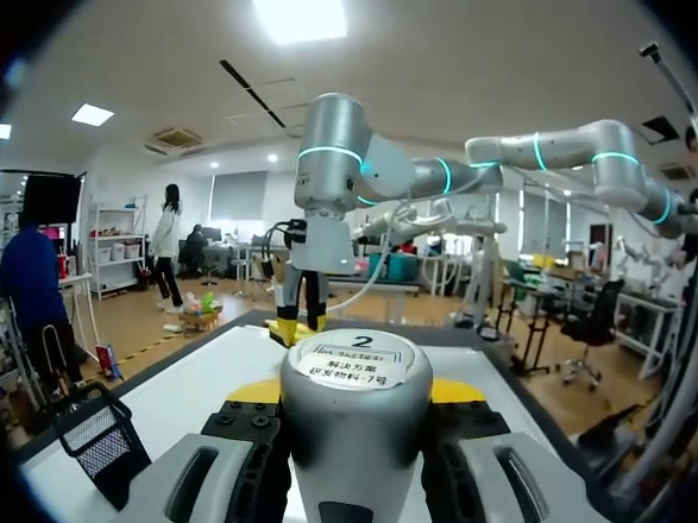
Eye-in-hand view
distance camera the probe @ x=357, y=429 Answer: 0.06m
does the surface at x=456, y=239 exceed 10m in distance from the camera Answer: no
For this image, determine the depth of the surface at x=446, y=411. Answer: 0.07m
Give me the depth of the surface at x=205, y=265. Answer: 4.84m
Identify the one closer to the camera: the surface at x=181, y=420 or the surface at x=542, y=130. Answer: the surface at x=181, y=420
